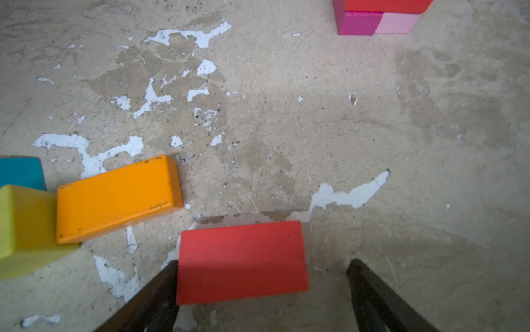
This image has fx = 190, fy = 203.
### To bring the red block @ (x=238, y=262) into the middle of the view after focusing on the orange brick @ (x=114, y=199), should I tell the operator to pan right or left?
right

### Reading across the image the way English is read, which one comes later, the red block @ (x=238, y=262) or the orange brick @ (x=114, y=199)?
the red block

